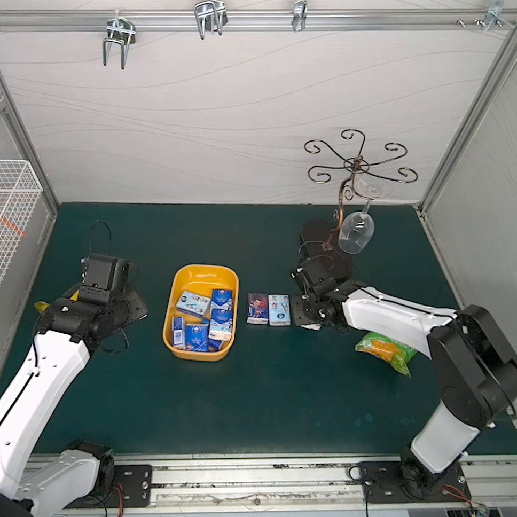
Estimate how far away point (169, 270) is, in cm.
100.6
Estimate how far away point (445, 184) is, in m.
1.17
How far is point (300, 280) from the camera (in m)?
0.77
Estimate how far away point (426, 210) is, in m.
1.26
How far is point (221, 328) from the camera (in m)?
0.90
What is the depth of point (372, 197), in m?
0.79
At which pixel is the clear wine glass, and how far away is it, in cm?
(356, 232), 90.7 cm
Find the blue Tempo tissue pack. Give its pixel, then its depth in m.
(196, 336), 0.894 m
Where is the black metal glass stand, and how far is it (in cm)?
(320, 240), 111.5 cm
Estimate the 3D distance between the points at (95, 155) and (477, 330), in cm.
101.5
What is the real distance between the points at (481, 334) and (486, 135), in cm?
72.8
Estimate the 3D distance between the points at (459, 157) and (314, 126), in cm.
42.3
